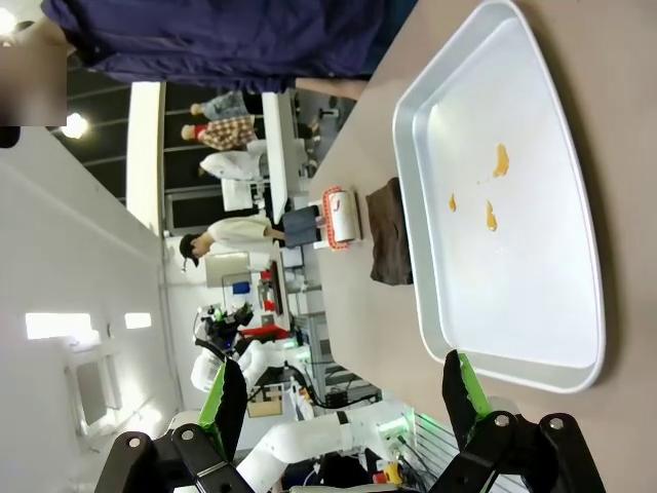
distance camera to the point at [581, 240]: 0.249 metres
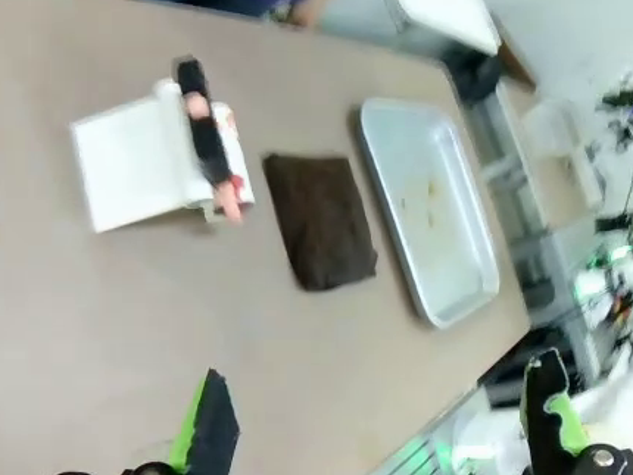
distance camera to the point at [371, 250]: 0.716 metres
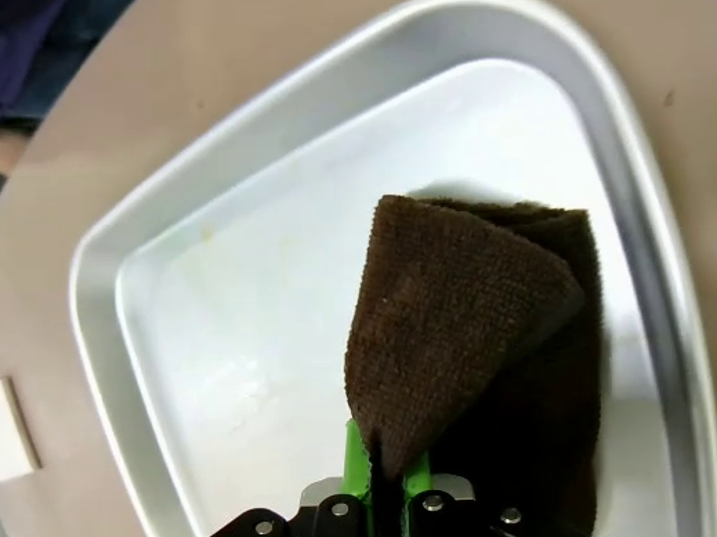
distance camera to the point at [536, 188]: 0.146 metres
